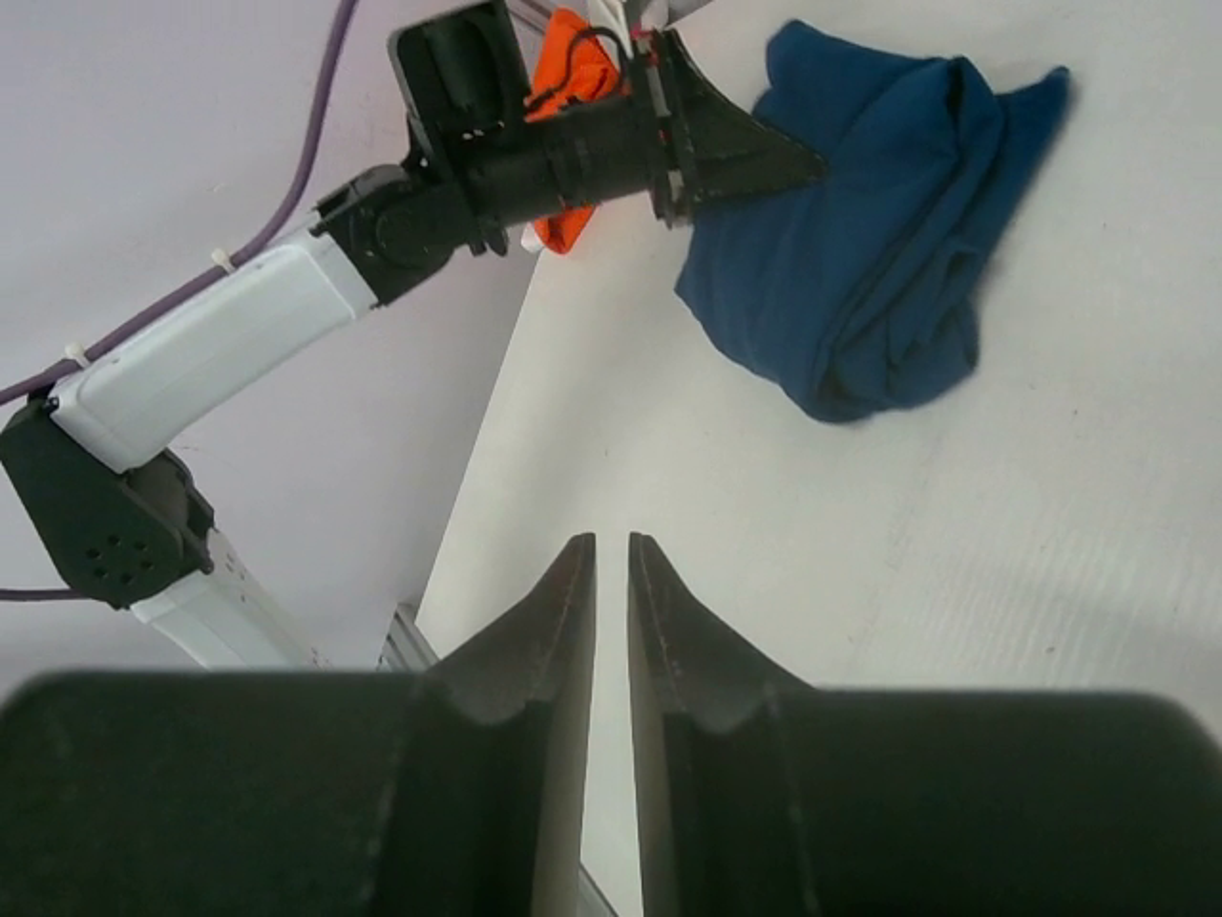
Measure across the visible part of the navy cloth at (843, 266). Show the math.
Real size ≈ 19.3 cm
Endpoints: (797, 401), (916, 60)
Size in pixels = √((916 - 797)² + (401 - 60)²) = 361 px
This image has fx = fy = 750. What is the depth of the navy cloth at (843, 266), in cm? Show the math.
Depth = focal length × real size / size in pixels = 750 × 19.3 / 361 = 40.1 cm
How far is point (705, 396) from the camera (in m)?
0.538
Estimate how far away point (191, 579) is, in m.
0.458
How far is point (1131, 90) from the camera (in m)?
0.341
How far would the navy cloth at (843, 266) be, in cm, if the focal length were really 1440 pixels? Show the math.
Depth = focal length × real size / size in pixels = 1440 × 19.3 / 361 = 77.0 cm
